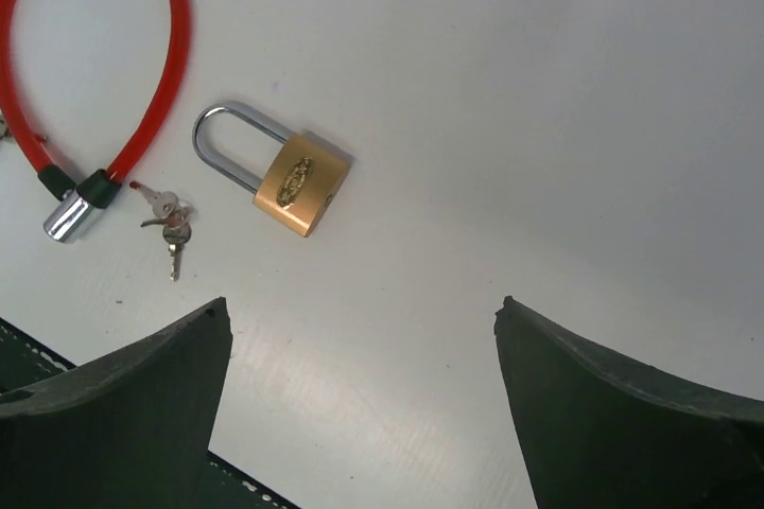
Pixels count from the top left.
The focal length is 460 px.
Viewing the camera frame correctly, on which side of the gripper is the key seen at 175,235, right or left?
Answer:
left
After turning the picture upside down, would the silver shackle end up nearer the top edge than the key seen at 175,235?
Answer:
no
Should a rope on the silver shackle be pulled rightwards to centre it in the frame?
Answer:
yes
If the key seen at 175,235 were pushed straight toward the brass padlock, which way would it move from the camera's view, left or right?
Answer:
right
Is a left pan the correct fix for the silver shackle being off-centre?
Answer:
yes
